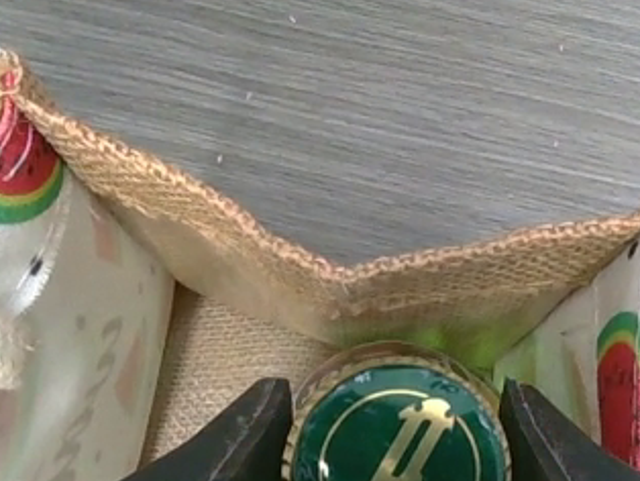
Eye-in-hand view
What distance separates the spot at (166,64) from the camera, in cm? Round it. 32
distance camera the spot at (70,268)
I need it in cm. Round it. 18
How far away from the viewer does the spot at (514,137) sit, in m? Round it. 0.30
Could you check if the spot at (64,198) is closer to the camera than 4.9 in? no
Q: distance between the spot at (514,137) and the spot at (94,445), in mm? 182
